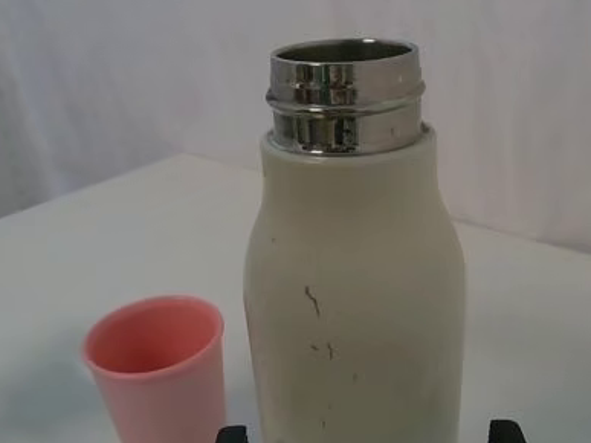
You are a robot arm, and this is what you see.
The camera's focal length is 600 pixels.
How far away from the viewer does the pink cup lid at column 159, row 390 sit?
27.3 centimetres.

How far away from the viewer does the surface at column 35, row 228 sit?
65.1 centimetres.

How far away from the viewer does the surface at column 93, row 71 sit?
82.9 centimetres.

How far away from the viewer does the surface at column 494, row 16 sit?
46.7 centimetres.

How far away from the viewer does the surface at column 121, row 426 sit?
29.1 centimetres.

